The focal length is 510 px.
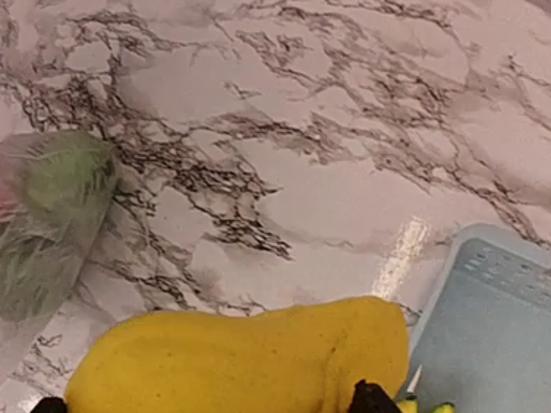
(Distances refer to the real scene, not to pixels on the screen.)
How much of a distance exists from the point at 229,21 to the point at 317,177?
183mm

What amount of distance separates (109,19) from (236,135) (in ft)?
0.68

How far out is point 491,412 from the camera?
0.33 meters

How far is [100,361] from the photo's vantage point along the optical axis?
0.09 metres

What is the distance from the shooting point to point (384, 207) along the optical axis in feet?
1.29

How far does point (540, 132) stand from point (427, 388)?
0.23m

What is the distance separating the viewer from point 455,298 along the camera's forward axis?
14.25 inches

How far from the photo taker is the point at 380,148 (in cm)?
40.7

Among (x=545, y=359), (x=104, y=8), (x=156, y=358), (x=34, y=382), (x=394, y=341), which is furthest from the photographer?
(x=104, y=8)

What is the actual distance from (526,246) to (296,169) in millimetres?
195

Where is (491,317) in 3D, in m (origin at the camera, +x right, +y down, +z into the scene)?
(0.163, 0.084, 0.353)

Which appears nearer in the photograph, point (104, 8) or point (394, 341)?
point (394, 341)

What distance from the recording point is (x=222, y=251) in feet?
1.32

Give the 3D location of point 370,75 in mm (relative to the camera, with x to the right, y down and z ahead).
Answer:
(84, -112, 427)

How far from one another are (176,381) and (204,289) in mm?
319

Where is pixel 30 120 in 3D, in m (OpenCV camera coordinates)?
(-0.251, -0.087, 0.471)

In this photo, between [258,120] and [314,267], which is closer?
[314,267]

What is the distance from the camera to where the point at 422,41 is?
1.406 feet

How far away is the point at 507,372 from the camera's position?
339 millimetres

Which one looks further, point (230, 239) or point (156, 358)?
point (230, 239)

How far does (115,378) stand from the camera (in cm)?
8.2

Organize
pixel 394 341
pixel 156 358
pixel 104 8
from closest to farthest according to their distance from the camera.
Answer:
1. pixel 156 358
2. pixel 394 341
3. pixel 104 8

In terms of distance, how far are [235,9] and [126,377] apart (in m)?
0.45
